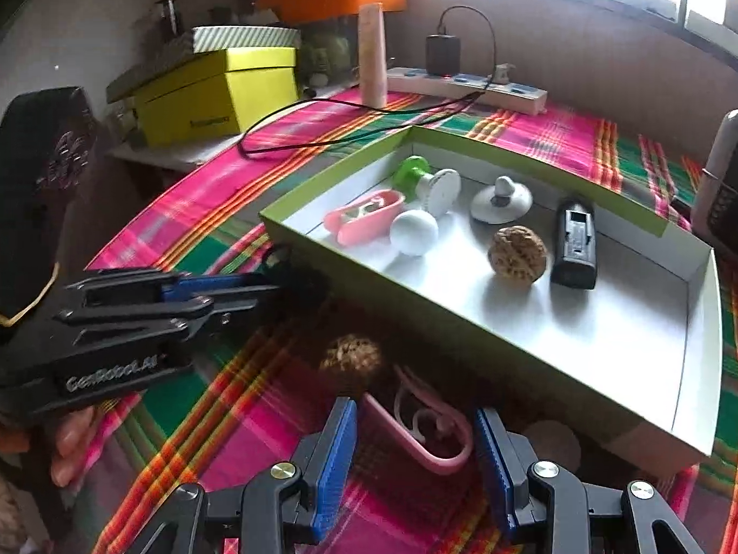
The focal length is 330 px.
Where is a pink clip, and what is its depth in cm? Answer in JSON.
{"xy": [363, 220], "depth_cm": 18.3}
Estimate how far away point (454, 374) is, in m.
0.144
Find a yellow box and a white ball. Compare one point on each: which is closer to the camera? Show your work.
Yellow box: at (219, 93), depth ~ 30.5 cm
White ball: at (414, 232), depth ~ 17.2 cm
Comparison: 17.2 < 30.5
Closer to the camera: white ball
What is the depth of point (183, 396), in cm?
14.1
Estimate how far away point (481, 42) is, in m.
0.434
